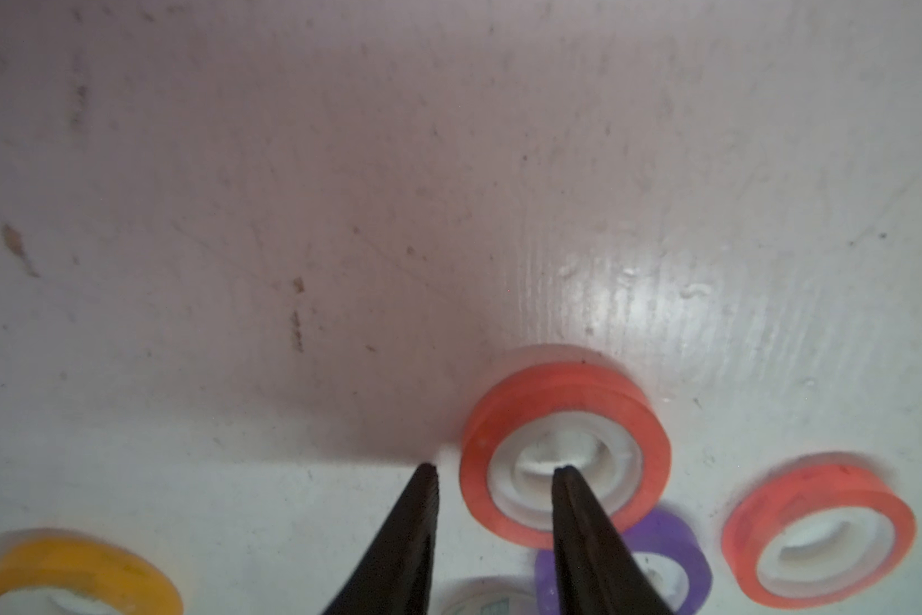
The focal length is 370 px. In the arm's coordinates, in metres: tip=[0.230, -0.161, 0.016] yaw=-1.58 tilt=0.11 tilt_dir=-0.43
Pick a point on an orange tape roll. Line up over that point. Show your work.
Orange tape roll: pixel (820, 532)
Where the gripper would land: (491, 482)
Offset right in the picture ≈ 0.102 m
Offset up in the picture ≈ -0.030 m
Picture right, in the arm's axes = (cos(yaw), sin(yaw)) = (cos(-1.58), sin(-1.58)) = (-0.009, -1.000)
Picture up, in the arm's axes = (-sin(yaw), cos(yaw)) = (1.000, -0.009)
Move = offset right × picture right + offset up × picture up = 0.102 × (-0.009, -1.000) + (-0.030) × (1.000, -0.009) = (-0.031, -0.102) m
New position = tip + move = (0.230, -0.161) + (-0.031, -0.102) = (0.199, -0.263) m
Distance to move = √((-0.031)² + (-0.102)²) = 0.107 m
Lined up before the move (within 0.02 m)? 0.107 ≥ 0.02, so no
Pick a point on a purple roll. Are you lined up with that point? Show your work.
Purple roll: pixel (660, 539)
Where the gripper would land: (491, 482)
Offset right in the picture ≈ 0.049 m
Offset up in the picture ≈ -0.027 m
Picture right, in the arm's axes = (cos(yaw), sin(yaw)) = (cos(-1.58), sin(-1.58)) = (-0.009, -1.000)
Picture up, in the arm's axes = (-sin(yaw), cos(yaw)) = (1.000, -0.009)
Move = offset right × picture right + offset up × picture up = 0.049 × (-0.009, -1.000) + (-0.027) × (1.000, -0.009) = (-0.027, -0.049) m
New position = tip + move = (0.230, -0.161) + (-0.027, -0.049) = (0.203, -0.210) m
Distance to move = √((-0.027)² + (-0.049)²) = 0.056 m
Lined up (within 0.02 m)? 0.056 ≥ 0.02, so no
